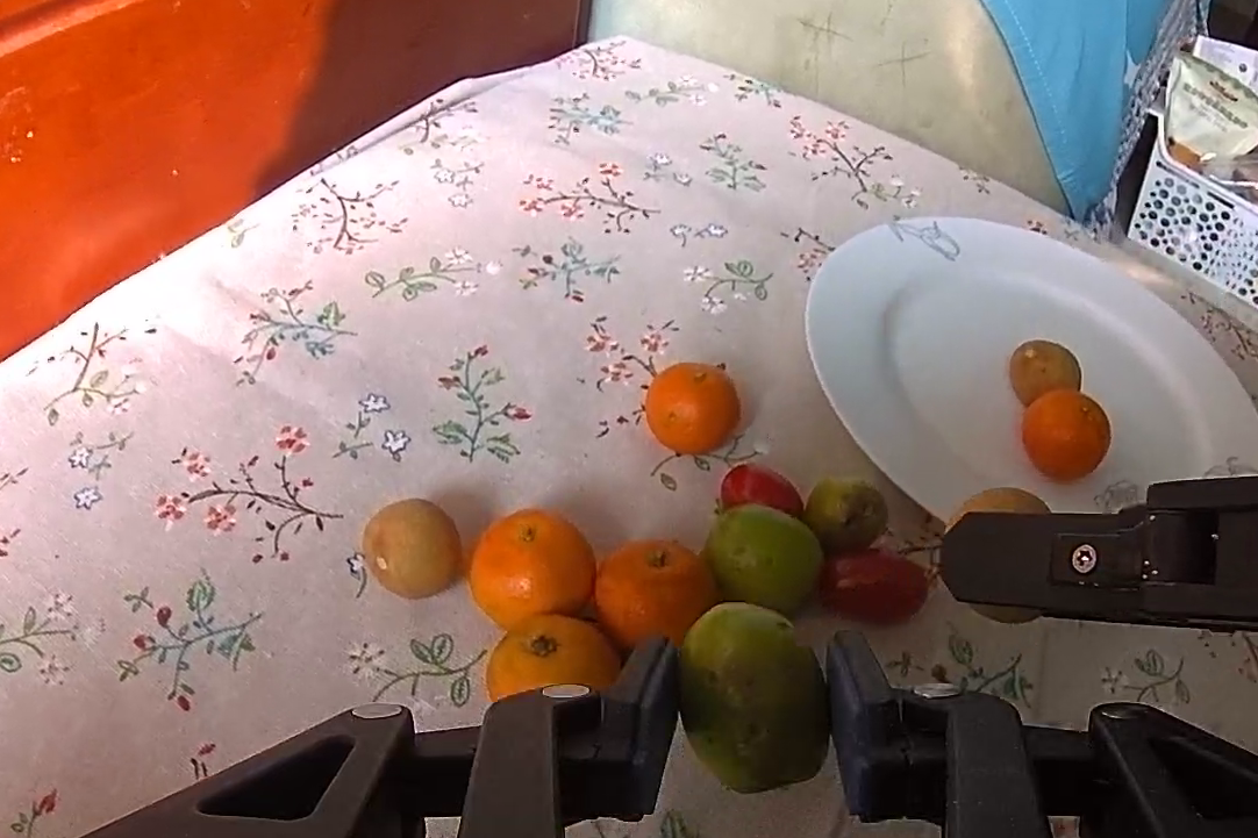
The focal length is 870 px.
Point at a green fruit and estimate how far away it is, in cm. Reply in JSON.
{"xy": [755, 699], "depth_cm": 12.9}
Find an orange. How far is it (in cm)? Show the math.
Location: (528, 567)
Edges: (468, 582), (591, 550)
Span in pixels = √((591 - 468)² + (582 - 550)²) = 127 px
Actual span ≈ 3.3 cm
Distance from the camera = focal length × actual span / span in pixels = 870 × 3.3 / 127 = 22.6 cm
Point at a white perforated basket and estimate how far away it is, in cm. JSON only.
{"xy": [1194, 221], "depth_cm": 119.4}
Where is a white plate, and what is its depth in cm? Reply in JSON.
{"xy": [916, 316], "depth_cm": 34.9}
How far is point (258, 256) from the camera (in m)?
0.300
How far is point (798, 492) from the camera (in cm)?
27.9
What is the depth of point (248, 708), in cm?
18.3
